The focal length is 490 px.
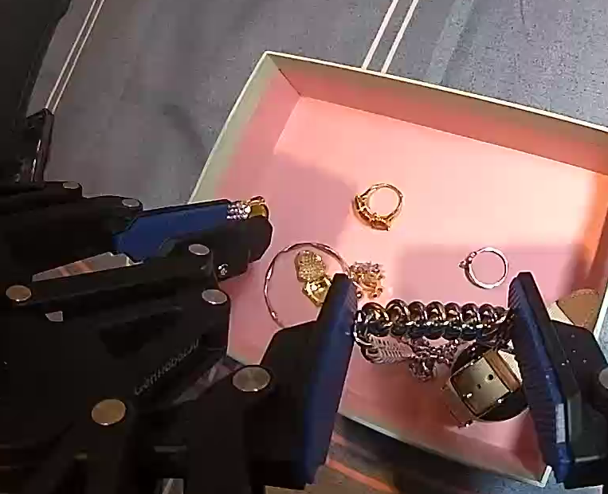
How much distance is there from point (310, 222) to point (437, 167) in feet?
0.248

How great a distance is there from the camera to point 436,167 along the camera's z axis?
0.246 metres

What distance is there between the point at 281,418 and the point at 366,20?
0.886ft

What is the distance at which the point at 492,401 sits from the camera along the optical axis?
162mm

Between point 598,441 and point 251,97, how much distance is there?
233 millimetres

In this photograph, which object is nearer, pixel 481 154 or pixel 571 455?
pixel 571 455

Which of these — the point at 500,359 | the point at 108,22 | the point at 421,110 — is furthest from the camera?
the point at 108,22

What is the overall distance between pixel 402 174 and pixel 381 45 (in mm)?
88

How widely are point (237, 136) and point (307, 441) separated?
20.5 centimetres

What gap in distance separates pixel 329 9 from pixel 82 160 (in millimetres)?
229

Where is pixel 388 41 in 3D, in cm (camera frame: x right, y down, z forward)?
(4.8, -12.4, 27.6)

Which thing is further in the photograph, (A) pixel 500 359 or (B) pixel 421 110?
(B) pixel 421 110

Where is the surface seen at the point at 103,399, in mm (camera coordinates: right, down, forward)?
(-37, 28, 80)

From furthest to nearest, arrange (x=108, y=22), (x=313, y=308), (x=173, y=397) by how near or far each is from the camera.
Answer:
1. (x=108, y=22)
2. (x=313, y=308)
3. (x=173, y=397)

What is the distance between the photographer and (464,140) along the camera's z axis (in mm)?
242

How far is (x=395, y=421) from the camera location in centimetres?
22.4

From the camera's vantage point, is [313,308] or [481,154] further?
[313,308]

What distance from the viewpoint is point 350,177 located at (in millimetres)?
266

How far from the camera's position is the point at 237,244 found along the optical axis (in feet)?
0.595

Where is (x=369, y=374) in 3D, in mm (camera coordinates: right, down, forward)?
(30, 64, 239)

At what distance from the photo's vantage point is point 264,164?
11.32 inches

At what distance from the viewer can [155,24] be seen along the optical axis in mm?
364

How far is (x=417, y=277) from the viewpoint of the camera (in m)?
0.239
